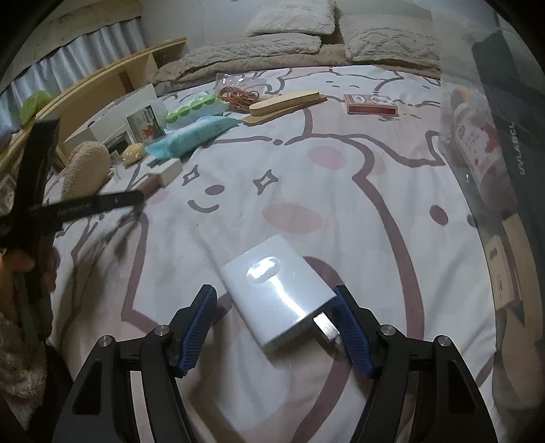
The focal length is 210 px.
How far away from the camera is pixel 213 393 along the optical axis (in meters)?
0.085

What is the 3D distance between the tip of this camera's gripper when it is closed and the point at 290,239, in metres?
0.036

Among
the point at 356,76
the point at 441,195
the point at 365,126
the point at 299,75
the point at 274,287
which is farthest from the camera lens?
the point at 299,75

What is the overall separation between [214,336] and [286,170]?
15.5 centimetres

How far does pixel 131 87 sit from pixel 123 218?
4.183ft

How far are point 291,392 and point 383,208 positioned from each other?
136mm

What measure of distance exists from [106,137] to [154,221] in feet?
1.643

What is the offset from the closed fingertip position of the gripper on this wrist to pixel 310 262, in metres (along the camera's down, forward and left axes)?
(-0.019, -0.002, -0.021)

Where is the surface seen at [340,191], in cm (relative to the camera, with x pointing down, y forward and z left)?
(-3.4, 16.2, -5.3)

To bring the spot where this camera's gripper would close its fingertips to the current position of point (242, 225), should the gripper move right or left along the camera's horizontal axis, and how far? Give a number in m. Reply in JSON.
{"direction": "left", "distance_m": 0.026}

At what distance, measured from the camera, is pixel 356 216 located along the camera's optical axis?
143mm

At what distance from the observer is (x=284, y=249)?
10.2 centimetres

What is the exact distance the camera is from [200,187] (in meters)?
0.203

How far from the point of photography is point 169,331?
6.8 centimetres

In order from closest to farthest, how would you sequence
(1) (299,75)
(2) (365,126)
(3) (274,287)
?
(3) (274,287)
(2) (365,126)
(1) (299,75)

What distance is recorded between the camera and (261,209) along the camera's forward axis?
0.165 metres

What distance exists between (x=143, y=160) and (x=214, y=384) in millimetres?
384

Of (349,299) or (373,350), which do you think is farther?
(349,299)

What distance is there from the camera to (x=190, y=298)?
124mm

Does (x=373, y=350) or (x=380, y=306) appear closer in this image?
(x=373, y=350)

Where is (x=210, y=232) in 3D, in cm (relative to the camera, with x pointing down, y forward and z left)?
(-0.1, 15.8, 5.0)

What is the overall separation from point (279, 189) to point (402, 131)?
197mm

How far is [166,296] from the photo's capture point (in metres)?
0.127

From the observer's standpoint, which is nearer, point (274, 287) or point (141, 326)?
point (274, 287)

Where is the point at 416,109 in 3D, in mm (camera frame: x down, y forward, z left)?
(-221, 260, -250)

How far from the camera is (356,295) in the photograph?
0.354 ft

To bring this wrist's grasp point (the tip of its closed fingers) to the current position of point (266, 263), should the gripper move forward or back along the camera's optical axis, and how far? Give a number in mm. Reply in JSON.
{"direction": "back", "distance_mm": 33}
